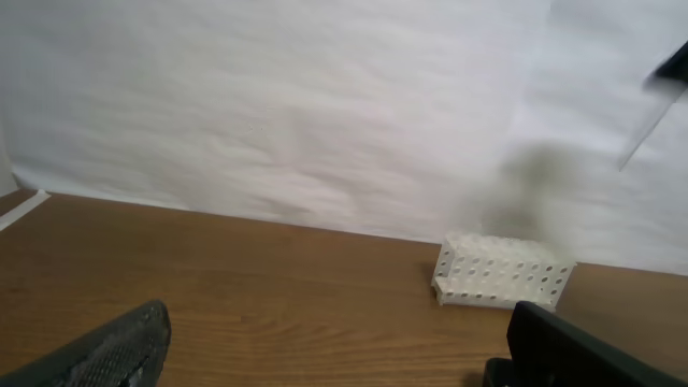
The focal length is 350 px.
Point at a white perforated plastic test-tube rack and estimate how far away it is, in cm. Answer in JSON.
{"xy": [496, 272], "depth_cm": 49.5}
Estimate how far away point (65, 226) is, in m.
0.554
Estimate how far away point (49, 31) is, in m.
0.545
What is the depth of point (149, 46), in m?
0.550
